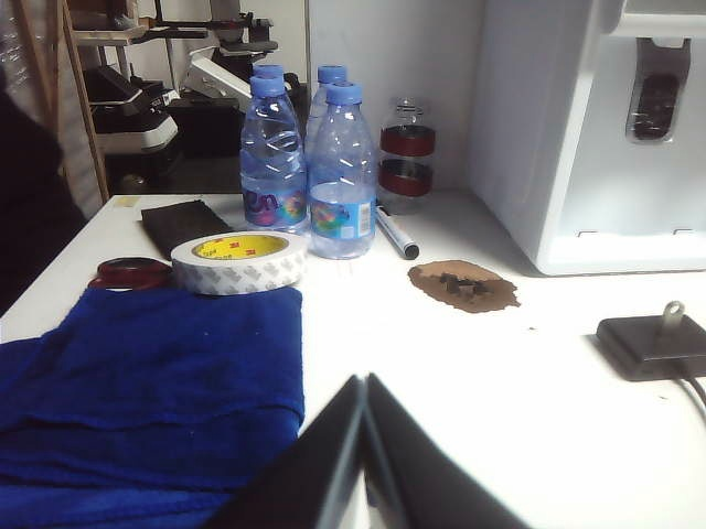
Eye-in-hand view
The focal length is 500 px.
The actual distance between the spot at 461,260 and the blue cloth at 142,385 is close to 31.0 centimetres.
The estimated depth of the spot at 263,378 from the camera is 31.4 centimetres.
Seen from the camera, the blue cloth at 142,385 lies at a depth of 30.7 centimetres.
In this image, the depth of the spot at 276,214 is roughly 49.5 centimetres.
The spot at 276,214 and the spot at 134,333 sit about 19.0 centimetres from each other.
